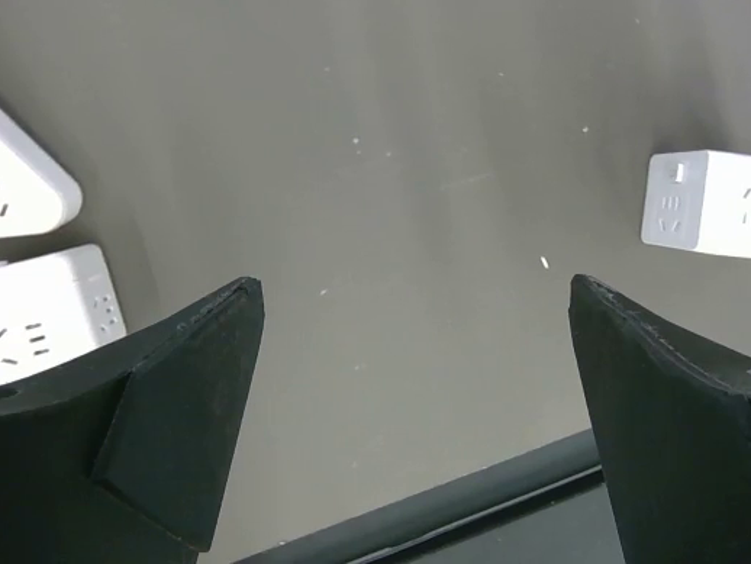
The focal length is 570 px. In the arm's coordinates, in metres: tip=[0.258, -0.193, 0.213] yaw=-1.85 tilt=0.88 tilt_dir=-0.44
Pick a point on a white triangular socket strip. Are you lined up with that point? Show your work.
White triangular socket strip: at (2, 186)
Going straight down, the gripper lands at: (354, 247)
Gap right in the image: about -0.177 m
Gap up in the image: about 0.033 m
Image right, in the arm's axes = (cos(yaw), sin(yaw)) = (cos(-1.85), sin(-1.85)) = (-0.276, -0.961)
Image up, in the arm's axes = (-sin(yaw), cos(yaw)) = (0.961, -0.276)
Move = gap right * image right + gap up * image up = -0.177 * (-0.276, -0.961) + 0.033 * (0.961, -0.276) = (0.081, 0.161) m
Goal = tip + move = (0.258, -0.193) + (0.081, 0.161) = (0.339, -0.032) m
Distance to move = sqrt(0.081^2 + 0.161^2) = 0.180 m
Lined up (within 0.02 m)? 0.180 >= 0.02, so no
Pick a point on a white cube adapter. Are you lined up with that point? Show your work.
White cube adapter: at (714, 202)
Going straight down, the gripper lands at: (354, 247)
Gap right in the image: about 0.199 m
Gap up in the image: about 0.026 m
Image right, in the arm's axes = (cos(yaw), sin(yaw)) = (cos(-1.85), sin(-1.85)) = (-0.276, -0.961)
Image up, in the arm's axes = (-sin(yaw), cos(yaw)) = (0.961, -0.276)
Move = gap right * image right + gap up * image up = 0.199 * (-0.276, -0.961) + 0.026 * (0.961, -0.276) = (-0.030, -0.198) m
Goal = tip + move = (0.258, -0.193) + (-0.030, -0.198) = (0.228, -0.391) m
Distance to move = sqrt((-0.030)^2 + (-0.198)^2) = 0.200 m
Lined up (within 0.02 m)? 0.200 >= 0.02, so no
